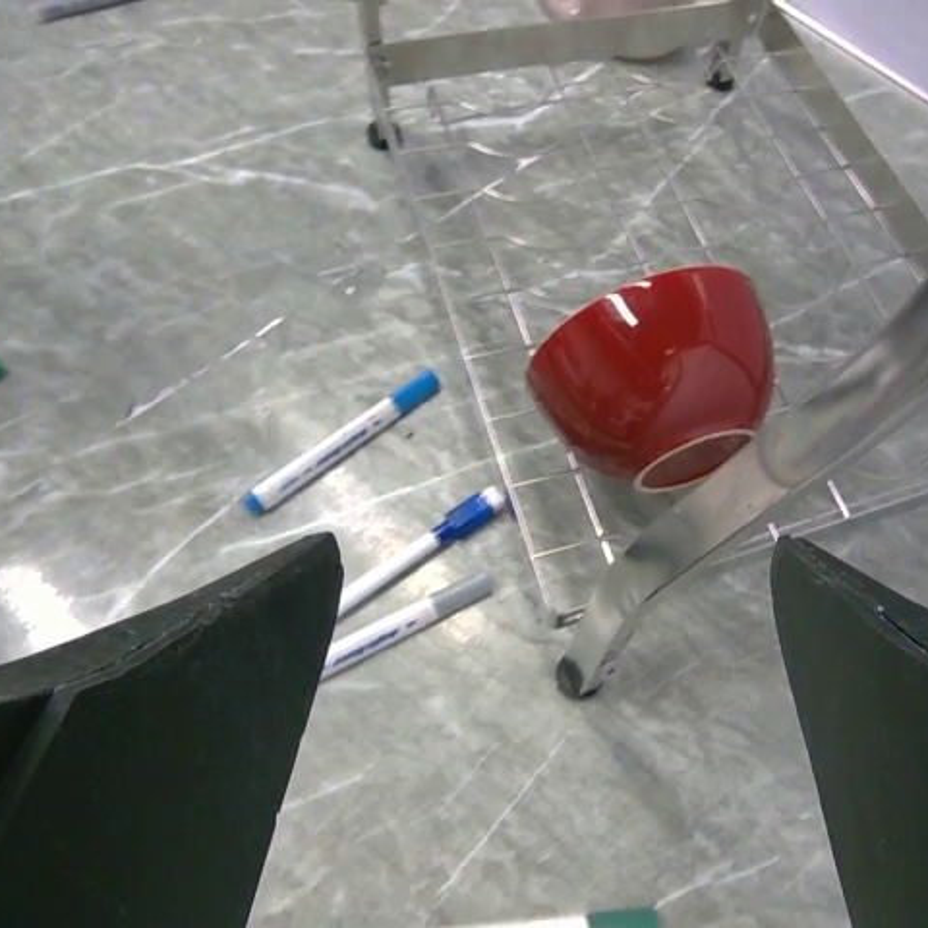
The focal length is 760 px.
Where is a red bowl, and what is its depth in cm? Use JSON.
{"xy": [652, 381], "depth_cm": 30.4}
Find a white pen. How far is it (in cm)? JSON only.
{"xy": [377, 637], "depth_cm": 36.2}
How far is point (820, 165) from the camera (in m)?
0.556
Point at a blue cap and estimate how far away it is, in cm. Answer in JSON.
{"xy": [406, 397], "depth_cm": 42.2}
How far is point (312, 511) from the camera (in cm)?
39.5
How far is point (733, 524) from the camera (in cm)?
21.4
